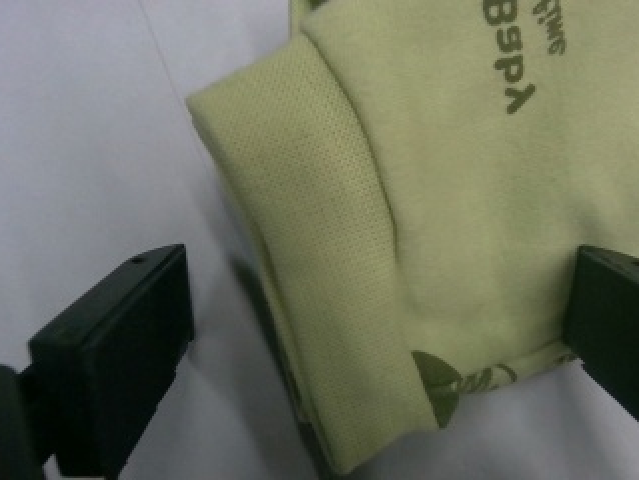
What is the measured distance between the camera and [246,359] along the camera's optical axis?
4.02 inches

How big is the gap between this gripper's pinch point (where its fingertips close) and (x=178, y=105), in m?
0.07

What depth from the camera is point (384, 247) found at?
0.07 metres

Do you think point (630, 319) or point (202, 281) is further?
point (202, 281)

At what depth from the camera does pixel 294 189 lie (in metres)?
0.07

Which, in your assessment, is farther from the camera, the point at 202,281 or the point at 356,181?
the point at 202,281

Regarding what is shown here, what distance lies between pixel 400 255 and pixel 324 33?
40mm

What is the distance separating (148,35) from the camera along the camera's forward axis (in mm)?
118

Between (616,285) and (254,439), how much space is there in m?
0.08

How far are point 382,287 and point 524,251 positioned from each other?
30 millimetres

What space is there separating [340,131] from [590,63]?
0.05m

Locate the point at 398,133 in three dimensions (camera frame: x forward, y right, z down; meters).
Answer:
(0.074, 0.014, -0.018)

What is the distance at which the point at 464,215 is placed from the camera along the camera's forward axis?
8.0 cm

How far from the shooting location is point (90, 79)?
0.12 m

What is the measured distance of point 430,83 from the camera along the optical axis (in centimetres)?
7.6

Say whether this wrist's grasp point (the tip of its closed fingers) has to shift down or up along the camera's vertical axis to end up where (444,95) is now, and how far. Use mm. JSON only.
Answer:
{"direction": "up", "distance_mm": 32}

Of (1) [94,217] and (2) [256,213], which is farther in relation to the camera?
(1) [94,217]

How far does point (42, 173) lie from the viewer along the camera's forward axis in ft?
0.36

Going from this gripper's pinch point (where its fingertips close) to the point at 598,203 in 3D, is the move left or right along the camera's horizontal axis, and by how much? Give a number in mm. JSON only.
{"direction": "right", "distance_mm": 42}

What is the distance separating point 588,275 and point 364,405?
43 mm

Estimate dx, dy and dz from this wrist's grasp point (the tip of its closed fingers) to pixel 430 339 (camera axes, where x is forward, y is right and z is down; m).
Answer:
(-0.034, 0.007, 0.011)

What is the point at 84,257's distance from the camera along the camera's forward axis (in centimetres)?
10.7

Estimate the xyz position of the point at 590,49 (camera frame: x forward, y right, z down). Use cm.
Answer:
(8.1, 5.2, -3.7)

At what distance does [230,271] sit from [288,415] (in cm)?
3.6

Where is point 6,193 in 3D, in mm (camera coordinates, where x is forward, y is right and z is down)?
(110, -77, -12)
